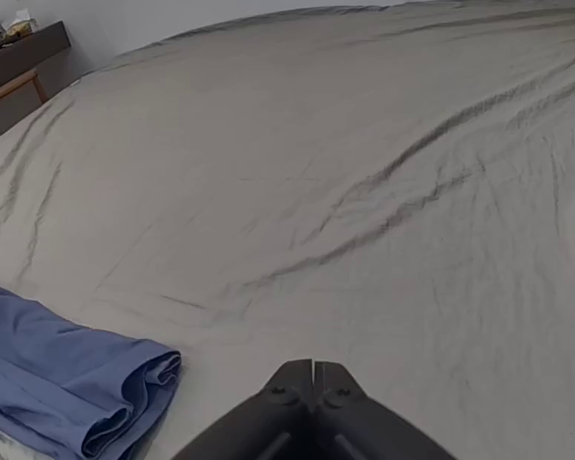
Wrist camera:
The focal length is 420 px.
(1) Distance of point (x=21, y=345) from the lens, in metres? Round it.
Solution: 0.37 m
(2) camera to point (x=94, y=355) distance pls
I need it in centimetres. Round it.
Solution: 35 cm
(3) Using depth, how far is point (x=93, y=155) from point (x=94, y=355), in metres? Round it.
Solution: 0.55 m
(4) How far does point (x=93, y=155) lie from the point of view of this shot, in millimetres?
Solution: 784 mm
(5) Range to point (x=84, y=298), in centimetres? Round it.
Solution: 45 cm
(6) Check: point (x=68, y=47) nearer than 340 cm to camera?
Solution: yes
